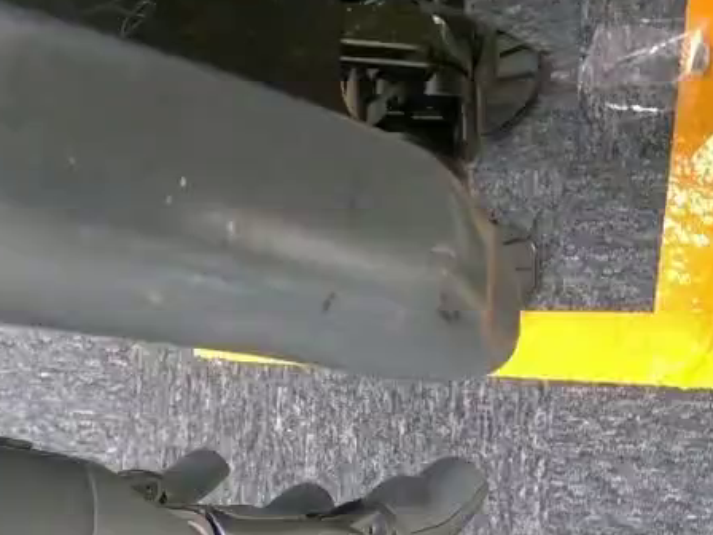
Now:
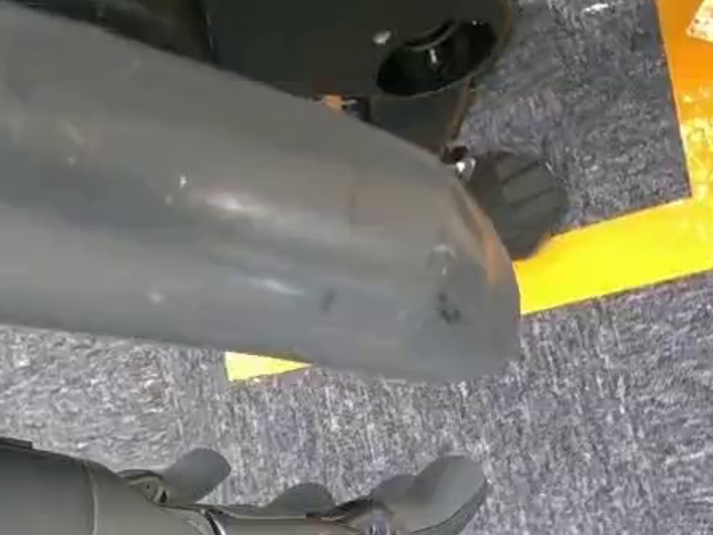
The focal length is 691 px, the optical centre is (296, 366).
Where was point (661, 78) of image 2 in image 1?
[658, 192]
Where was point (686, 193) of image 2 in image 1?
[649, 308]
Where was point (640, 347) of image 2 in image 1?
[567, 437]
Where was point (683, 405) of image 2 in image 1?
[590, 500]
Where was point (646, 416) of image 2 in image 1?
[555, 500]
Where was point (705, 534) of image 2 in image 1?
out of view
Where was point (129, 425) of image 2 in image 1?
[93, 370]
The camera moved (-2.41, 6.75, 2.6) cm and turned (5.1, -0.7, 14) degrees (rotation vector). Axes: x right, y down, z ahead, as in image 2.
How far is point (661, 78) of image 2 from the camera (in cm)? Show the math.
Same point in image 1: (658, 192)
Lens distortion: small
With the camera's turn undone = (658, 192) rotated by (-5.1, 0.7, -14) degrees = (615, 173)
Shift in y = 173 - 78 = 95 px
Pixels from centre = 173 - 366 = -193 px
Depth = (focal length * move down - pixels from centre * move ahead) / shift = (691 * 6.75 - (-193) * 2.6) / 95 = (4664.25 - (-501.8)) / 95 = 5166.05 / 95 = 54.4 cm
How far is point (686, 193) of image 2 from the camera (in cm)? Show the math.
Same point in image 1: (649, 308)
Lens distortion: small
With the camera's turn undone = (649, 308) rotated by (-5.1, 0.7, -14) degrees = (639, 284)
Shift in y = 284 - 193 = 91 px
Pixels from centre = 284 - 366 = -82 px
Depth = (focal length * move down - pixels from centre * move ahead) / shift = (691 * 6.75 - (-82) * 2.6) / 91 = (4664.25 - (-213.2)) / 91 = 4877.45 / 91 = 53.6 cm
